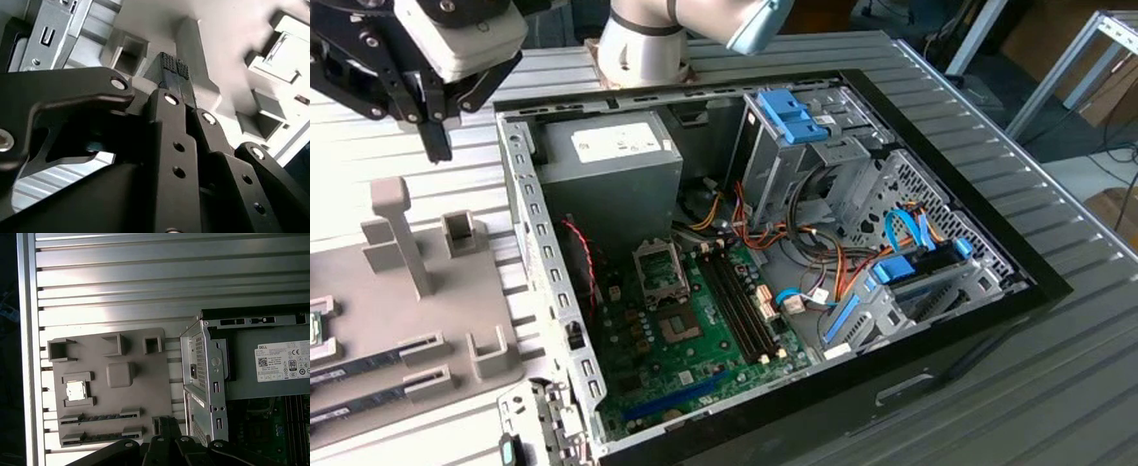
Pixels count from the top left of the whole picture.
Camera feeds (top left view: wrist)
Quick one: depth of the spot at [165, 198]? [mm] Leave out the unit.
77
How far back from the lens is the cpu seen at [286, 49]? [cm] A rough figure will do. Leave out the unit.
36
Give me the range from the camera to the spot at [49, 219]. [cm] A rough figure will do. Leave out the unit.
7
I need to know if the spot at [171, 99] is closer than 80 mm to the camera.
No
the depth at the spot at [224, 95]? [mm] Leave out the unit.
403
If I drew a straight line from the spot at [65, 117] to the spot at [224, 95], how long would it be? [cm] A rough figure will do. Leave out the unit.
32
